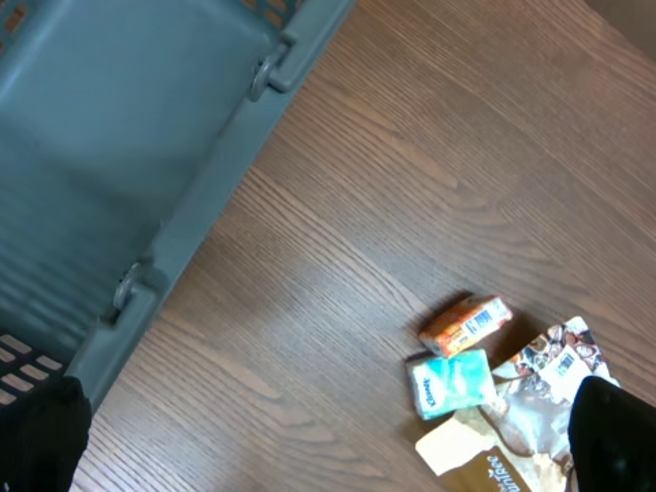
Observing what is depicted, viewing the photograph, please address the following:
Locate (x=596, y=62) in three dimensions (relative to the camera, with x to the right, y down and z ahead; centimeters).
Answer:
(29.7, -20.4, 50.2)

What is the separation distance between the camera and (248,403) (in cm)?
43.2

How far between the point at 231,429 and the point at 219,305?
0.12 metres

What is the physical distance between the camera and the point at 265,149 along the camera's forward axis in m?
0.45

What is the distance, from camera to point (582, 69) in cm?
50.0

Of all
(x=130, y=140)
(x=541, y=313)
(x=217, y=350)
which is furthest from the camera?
(x=541, y=313)

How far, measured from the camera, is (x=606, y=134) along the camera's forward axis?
499mm

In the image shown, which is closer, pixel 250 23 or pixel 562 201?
pixel 250 23

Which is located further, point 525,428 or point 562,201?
point 562,201

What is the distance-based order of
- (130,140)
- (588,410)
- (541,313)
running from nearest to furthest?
(588,410) → (130,140) → (541,313)

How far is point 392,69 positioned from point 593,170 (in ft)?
0.81

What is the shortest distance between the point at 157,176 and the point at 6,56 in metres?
0.17

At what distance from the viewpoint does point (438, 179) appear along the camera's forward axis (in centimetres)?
47.0

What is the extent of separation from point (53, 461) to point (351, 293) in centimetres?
37.8

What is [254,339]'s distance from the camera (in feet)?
1.43

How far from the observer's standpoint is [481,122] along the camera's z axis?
480mm

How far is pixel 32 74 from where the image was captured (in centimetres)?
39.2

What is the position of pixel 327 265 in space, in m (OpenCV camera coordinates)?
(-0.001, 0.020, 0.449)

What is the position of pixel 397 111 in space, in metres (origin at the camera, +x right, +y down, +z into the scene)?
(0.071, -0.140, 0.468)

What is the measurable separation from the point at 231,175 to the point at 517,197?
39.1 cm

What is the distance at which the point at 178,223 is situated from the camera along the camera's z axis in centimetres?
16.9

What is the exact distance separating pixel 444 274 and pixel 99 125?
367 mm
